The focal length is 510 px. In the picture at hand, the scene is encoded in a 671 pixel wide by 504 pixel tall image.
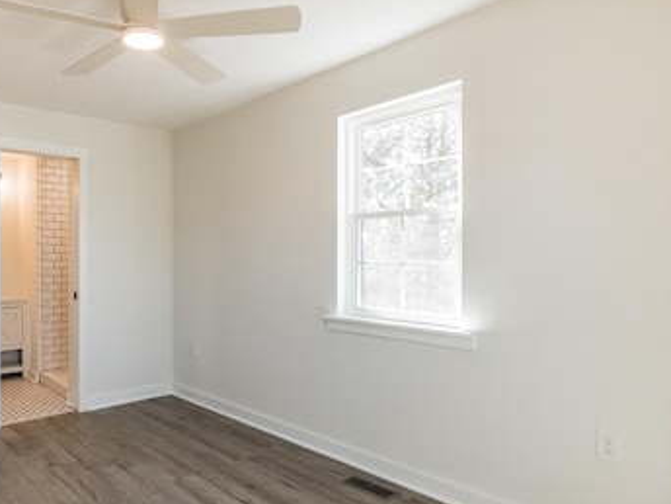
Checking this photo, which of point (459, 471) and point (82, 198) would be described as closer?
point (459, 471)

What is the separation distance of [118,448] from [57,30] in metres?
2.61

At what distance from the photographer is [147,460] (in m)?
3.08

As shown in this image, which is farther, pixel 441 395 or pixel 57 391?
pixel 57 391

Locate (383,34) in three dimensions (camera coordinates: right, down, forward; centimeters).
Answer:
(22, -117, 290)

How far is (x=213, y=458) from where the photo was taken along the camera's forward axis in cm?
321

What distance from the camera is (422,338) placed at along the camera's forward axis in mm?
2961

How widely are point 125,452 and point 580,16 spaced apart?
3.40 meters

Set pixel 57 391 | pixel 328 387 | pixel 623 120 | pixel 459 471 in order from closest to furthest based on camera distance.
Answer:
pixel 623 120 < pixel 459 471 < pixel 328 387 < pixel 57 391

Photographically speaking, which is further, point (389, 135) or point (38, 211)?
point (38, 211)

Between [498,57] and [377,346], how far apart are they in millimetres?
1651

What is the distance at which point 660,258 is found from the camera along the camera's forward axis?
2.31 meters

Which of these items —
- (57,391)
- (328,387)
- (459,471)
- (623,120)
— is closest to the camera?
(623,120)

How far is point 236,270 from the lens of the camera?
406cm

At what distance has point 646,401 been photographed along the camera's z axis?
92.3 inches

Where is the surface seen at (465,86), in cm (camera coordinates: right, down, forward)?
(61, -83, 281)

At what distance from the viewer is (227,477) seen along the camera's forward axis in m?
2.94

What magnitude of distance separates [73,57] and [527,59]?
241 cm

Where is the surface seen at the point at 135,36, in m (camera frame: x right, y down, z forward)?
(-0.80, -0.86, 1.91)

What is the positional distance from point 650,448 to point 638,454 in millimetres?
49

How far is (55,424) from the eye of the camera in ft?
11.7

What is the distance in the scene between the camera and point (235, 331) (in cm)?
408

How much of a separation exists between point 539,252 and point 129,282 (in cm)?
324
